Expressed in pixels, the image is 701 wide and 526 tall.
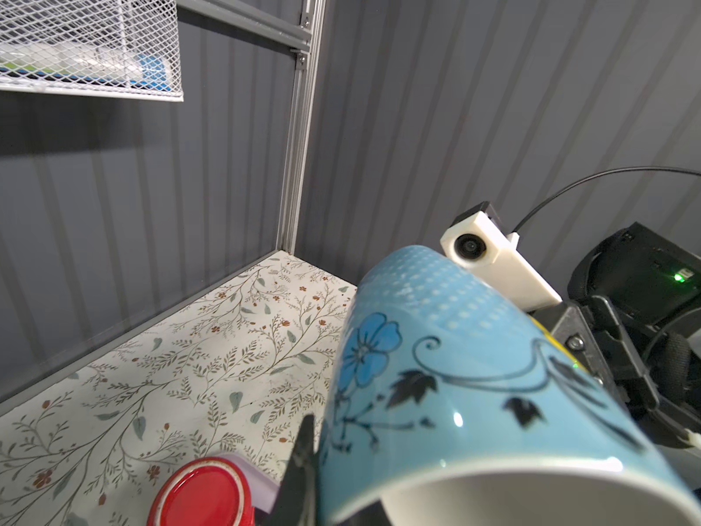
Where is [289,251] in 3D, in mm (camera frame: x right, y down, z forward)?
(-177, -29, 829)

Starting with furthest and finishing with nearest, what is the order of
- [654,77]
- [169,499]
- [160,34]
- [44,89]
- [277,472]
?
[654,77]
[277,472]
[160,34]
[169,499]
[44,89]

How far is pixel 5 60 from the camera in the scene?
199mm

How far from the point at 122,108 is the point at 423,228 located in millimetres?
553

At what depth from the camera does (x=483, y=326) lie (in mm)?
79

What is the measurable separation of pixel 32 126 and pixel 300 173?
19.54 inches

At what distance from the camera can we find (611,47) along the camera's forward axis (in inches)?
17.90

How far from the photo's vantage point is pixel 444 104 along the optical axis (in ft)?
1.845

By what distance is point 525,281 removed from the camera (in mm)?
215

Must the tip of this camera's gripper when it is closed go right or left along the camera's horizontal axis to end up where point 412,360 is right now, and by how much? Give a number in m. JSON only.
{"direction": "right", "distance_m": 0.024}

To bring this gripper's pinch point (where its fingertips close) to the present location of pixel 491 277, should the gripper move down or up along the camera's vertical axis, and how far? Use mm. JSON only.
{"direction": "up", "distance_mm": 41}

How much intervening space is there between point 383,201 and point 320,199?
166 mm

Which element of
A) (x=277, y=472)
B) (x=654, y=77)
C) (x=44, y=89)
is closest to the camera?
(x=44, y=89)

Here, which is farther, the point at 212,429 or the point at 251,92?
the point at 251,92

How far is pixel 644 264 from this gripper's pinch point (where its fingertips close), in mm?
255

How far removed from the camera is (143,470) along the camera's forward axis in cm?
31.7

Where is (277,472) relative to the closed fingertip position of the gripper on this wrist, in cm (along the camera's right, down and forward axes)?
(-8.1, 18.8, 26.0)

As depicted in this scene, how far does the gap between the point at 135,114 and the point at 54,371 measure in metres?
0.365

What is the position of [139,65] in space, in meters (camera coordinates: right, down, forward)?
(-0.201, -0.174, 0.263)

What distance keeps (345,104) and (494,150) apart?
0.310 meters

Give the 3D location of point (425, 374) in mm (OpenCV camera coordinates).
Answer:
(17, 24, 69)

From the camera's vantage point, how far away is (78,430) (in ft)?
1.079

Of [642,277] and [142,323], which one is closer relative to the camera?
[642,277]

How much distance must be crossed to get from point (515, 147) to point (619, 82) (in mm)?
142

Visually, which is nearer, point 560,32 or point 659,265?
point 659,265

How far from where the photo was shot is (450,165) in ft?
1.941

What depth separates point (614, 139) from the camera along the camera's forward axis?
1.599 ft
